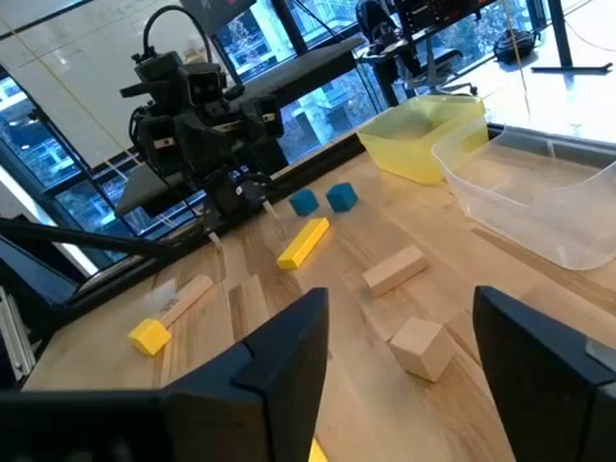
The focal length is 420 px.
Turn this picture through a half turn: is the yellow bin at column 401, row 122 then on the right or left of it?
left

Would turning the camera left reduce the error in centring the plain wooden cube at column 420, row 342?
no

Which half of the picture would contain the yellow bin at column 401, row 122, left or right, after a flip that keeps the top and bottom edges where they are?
left

